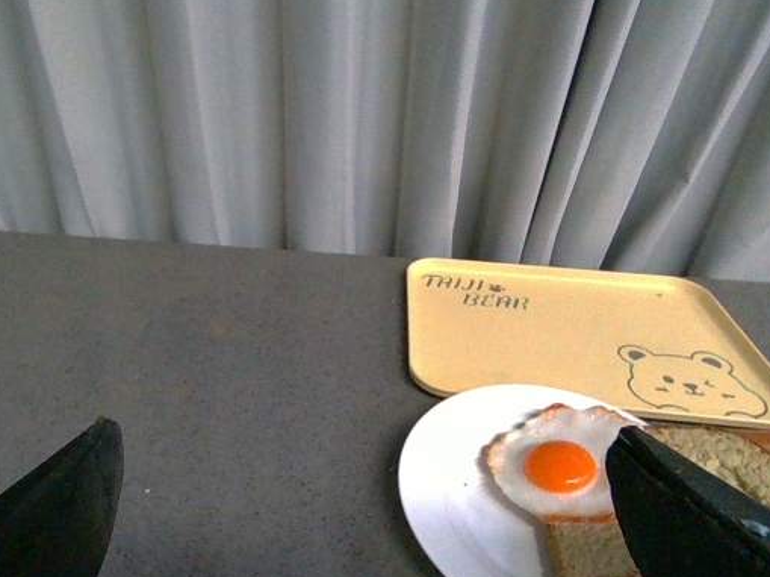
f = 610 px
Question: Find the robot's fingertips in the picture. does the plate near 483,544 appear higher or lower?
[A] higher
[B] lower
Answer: [B] lower

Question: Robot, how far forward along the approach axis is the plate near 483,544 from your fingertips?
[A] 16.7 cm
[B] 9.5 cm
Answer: [A] 16.7 cm

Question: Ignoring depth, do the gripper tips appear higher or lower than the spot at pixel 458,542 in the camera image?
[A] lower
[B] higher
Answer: [B] higher

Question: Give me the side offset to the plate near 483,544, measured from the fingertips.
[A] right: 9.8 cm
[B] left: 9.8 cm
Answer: [A] right: 9.8 cm

